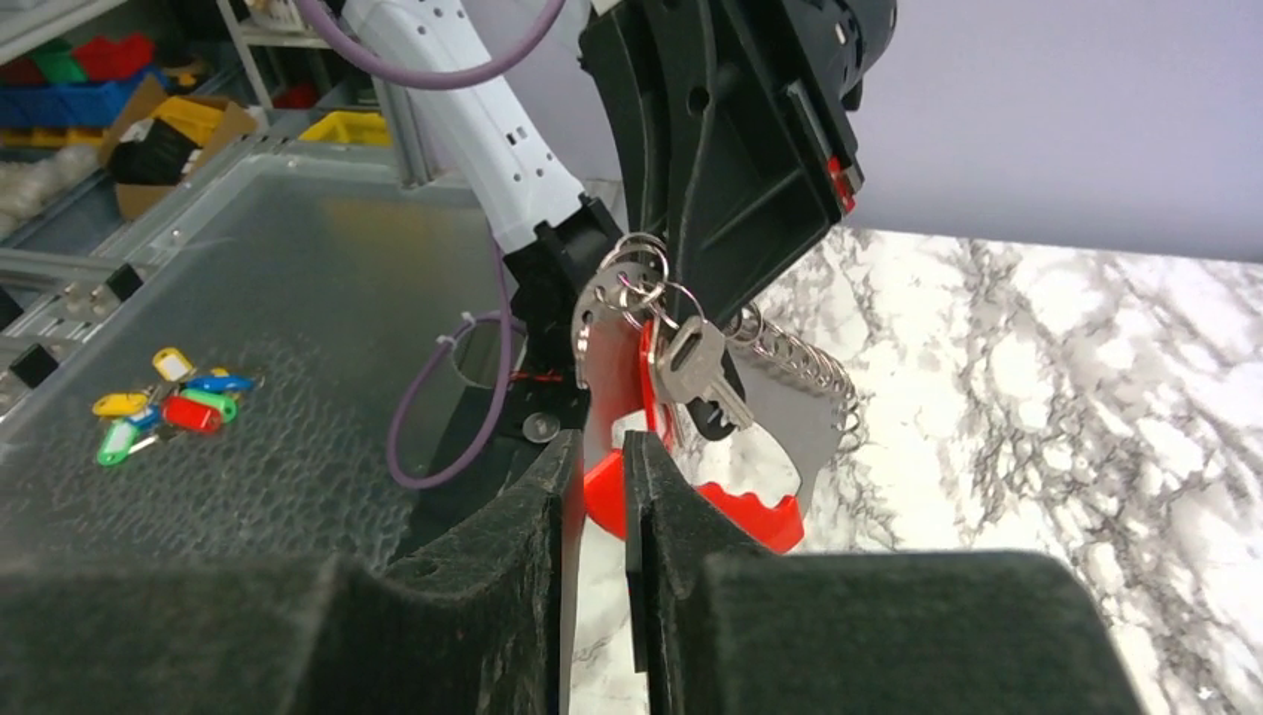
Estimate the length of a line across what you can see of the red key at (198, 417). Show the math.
Actual size ≈ 5.4 cm
Edge pixels: (162, 405), (221, 425)
Size in pixels = sqrt((221 - 162)^2 + (425 - 405)^2) = 62 px
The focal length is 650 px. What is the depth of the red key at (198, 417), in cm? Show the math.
Distance = focal length * actual size / size in pixels = 650 * 5.4 / 62 = 56.6 cm
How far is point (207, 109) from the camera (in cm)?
191.0
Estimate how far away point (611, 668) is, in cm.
40.3
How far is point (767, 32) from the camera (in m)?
0.213
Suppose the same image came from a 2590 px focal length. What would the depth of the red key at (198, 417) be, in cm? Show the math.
Distance = focal length * actual size / size in pixels = 2590 * 5.4 / 62 = 225.6 cm
